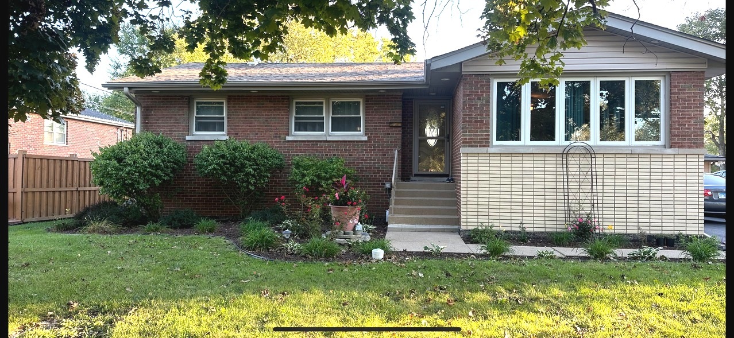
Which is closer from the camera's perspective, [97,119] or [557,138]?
[557,138]

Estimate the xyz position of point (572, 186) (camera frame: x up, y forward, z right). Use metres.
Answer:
(-0.32, 7.54, 3.85)

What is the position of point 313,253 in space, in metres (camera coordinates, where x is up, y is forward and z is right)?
(-1.23, 5.79, -0.77)

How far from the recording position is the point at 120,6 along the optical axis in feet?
14.1

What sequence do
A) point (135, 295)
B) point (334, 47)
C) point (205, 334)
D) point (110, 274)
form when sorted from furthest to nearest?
point (334, 47)
point (110, 274)
point (135, 295)
point (205, 334)

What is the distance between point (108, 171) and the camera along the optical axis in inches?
339

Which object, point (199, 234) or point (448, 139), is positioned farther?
point (448, 139)

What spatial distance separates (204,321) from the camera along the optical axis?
332 centimetres

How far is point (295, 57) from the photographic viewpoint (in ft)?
76.3

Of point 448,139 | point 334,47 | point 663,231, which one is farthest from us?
point 334,47

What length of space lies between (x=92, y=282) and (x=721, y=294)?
6521mm

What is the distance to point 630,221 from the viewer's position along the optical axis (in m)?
7.46

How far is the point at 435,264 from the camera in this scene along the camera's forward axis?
530cm

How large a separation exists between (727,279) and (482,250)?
5385 millimetres

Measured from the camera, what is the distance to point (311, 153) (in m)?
9.96

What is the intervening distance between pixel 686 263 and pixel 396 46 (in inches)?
194

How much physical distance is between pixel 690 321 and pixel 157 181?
9.22 meters

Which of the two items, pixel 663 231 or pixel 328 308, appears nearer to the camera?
pixel 328 308

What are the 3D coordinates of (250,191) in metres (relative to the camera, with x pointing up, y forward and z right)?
(-0.54, 9.63, -2.79)

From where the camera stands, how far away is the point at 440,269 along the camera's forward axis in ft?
16.5

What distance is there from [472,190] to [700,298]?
13.4 ft

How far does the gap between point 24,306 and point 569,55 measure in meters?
8.44

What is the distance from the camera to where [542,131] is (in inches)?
301
